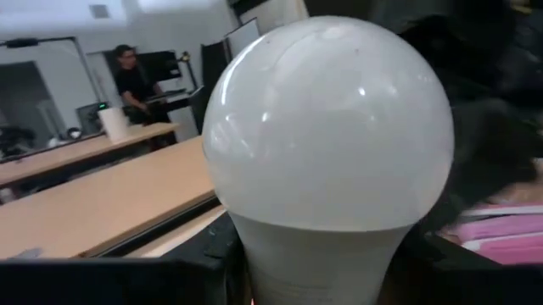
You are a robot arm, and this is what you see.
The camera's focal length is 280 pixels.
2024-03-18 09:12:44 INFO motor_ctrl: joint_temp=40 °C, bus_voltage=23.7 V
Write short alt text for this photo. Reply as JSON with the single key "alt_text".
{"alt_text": "Close-up of a white light bulb in a room with long tables and a person in the background"}

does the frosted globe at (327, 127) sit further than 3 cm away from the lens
Yes.

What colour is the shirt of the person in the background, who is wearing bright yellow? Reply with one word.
Black

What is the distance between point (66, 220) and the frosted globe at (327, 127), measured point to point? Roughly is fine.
79 cm.

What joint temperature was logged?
40 °C

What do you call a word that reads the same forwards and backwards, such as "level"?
A word that reads the same in both directions is called a palindrome.

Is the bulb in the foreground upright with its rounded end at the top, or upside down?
Upright, rounded end up

